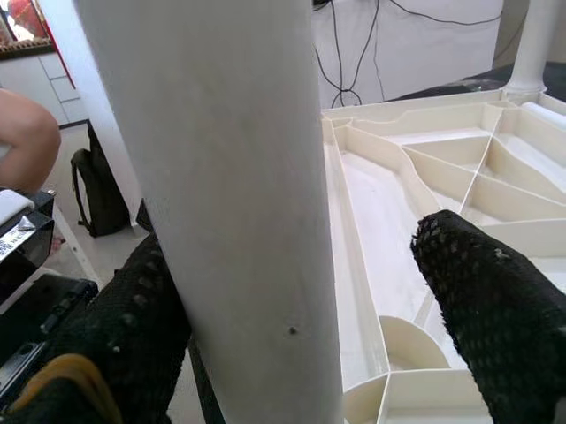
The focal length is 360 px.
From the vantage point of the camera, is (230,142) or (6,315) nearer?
(230,142)

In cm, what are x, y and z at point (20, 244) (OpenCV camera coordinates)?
(-11.0, 1.5, 14.9)

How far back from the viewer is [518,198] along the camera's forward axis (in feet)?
0.907

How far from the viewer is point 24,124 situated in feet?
2.671

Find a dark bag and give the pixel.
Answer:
(98, 193)

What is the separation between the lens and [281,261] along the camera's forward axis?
6.1 centimetres

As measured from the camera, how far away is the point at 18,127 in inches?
31.91

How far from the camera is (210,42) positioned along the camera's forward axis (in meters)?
0.049

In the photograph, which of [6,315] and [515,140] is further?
[515,140]

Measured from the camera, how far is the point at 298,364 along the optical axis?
0.238 ft

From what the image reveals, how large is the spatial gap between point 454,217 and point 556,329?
3.7 cm

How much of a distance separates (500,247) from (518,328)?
18mm

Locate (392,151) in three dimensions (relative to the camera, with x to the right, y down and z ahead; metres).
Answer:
(0.116, -0.060, 0.377)

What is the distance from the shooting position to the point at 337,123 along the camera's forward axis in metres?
0.439

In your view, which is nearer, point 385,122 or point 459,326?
point 459,326

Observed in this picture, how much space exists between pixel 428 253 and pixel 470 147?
0.323 m

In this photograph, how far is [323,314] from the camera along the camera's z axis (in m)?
0.070

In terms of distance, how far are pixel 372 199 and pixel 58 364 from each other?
0.293m
